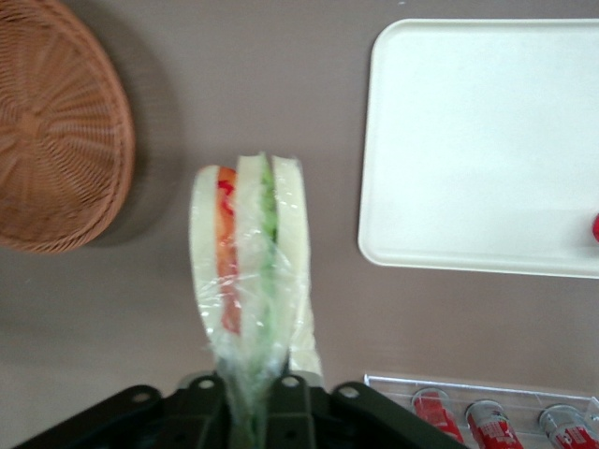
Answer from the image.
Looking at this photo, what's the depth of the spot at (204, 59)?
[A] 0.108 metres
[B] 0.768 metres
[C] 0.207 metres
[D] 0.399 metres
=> D
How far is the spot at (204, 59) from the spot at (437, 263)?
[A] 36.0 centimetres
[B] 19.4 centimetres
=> A
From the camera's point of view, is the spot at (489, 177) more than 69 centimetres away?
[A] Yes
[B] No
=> B
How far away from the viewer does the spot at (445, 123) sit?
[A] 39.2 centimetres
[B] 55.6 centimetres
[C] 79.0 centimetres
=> A
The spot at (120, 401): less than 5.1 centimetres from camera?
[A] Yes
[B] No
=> B
